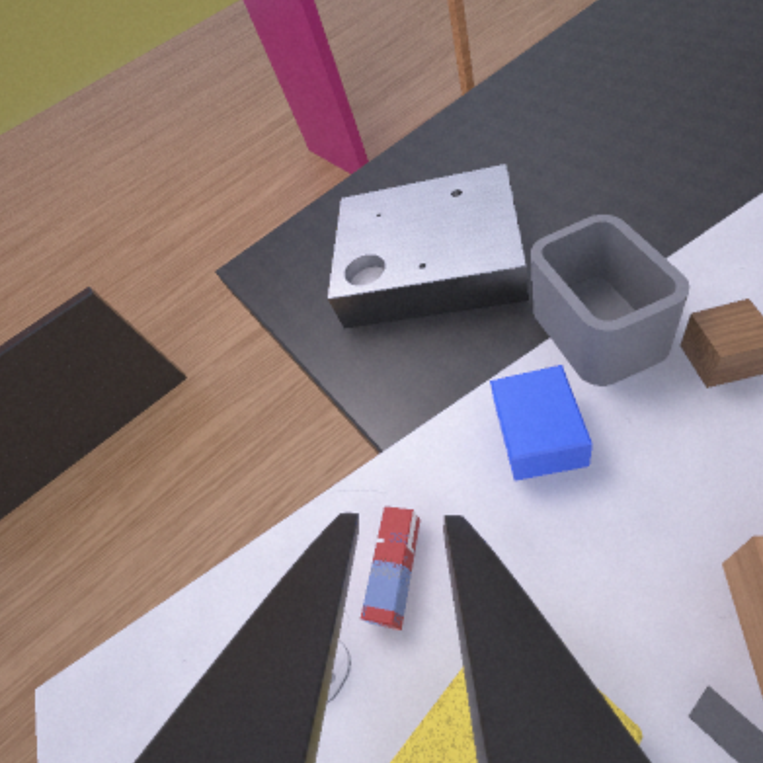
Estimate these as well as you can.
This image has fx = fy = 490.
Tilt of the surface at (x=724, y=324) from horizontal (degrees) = 0
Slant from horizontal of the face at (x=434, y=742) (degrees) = 0
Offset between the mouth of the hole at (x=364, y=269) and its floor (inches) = 0.5
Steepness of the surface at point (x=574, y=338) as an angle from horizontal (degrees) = 90
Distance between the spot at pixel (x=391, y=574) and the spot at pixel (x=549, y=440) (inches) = 4.0
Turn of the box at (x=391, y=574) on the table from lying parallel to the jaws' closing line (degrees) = 80
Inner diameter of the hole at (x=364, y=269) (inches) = 1.2
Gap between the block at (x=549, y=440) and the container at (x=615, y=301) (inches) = 0.6
